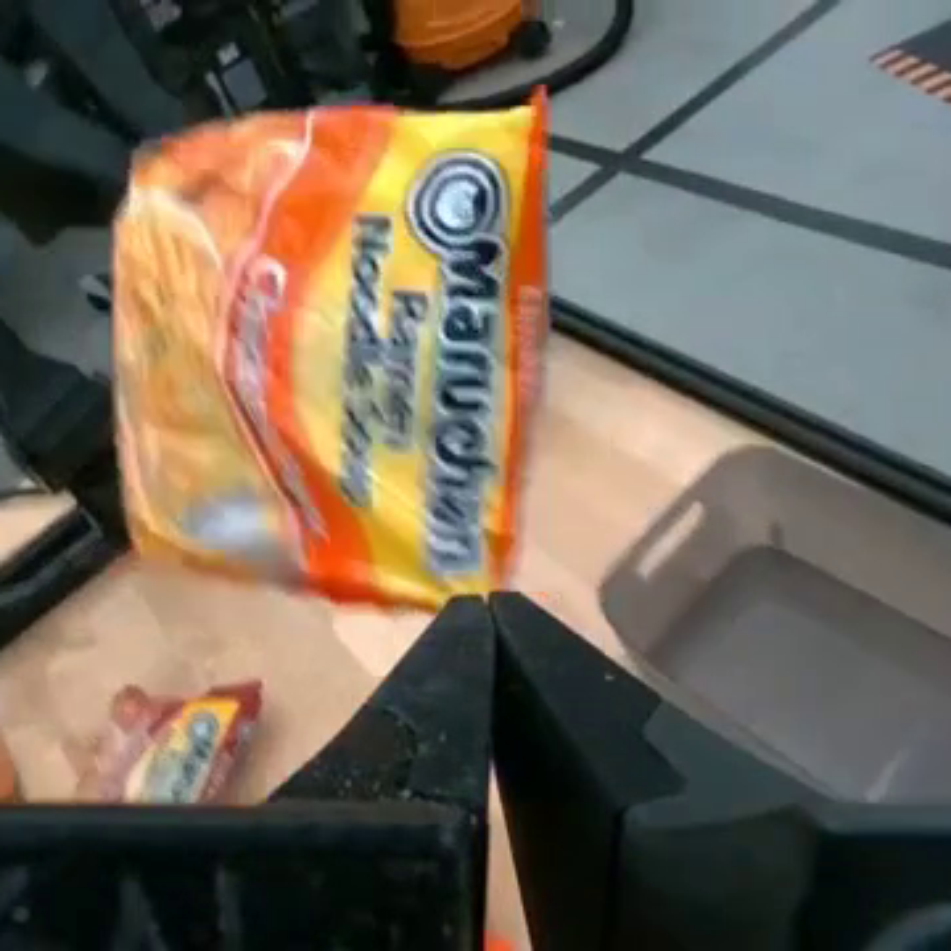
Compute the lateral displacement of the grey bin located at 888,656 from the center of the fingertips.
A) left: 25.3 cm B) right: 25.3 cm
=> B)
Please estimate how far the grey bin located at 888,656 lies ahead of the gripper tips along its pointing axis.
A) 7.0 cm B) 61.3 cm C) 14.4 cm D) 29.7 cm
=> D)
